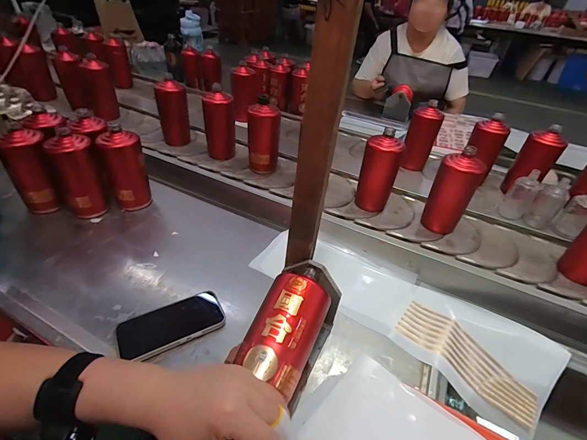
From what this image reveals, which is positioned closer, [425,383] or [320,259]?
[425,383]

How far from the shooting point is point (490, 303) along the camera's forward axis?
24.04 inches

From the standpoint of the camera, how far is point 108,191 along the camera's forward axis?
67.9 cm

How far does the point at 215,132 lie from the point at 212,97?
8.9 cm

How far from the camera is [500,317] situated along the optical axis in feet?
1.90

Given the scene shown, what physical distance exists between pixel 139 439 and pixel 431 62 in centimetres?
155.4

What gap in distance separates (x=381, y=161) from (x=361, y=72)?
0.94m

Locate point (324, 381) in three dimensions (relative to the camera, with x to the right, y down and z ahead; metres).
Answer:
(0.044, 0.233, 0.448)

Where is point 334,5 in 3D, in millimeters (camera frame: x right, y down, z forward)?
(38, -201, 292)

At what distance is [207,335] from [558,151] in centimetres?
89.6

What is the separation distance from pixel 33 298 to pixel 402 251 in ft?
2.23

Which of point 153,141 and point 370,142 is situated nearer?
point 370,142

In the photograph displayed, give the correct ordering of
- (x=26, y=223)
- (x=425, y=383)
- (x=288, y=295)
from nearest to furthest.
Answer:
1. (x=288, y=295)
2. (x=425, y=383)
3. (x=26, y=223)

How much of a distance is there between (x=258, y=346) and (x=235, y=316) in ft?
0.56

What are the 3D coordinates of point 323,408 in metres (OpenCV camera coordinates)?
(0.040, 0.253, 0.417)

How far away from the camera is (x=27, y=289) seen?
527 millimetres

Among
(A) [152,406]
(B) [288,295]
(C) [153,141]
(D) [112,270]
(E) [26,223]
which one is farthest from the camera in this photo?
(C) [153,141]

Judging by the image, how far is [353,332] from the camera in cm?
52.4

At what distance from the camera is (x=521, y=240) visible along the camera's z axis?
705 mm

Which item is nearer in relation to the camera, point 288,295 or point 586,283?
point 288,295

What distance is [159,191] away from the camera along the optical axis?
0.75 m

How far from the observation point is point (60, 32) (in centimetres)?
125.8

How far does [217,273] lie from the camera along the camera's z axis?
0.59 m
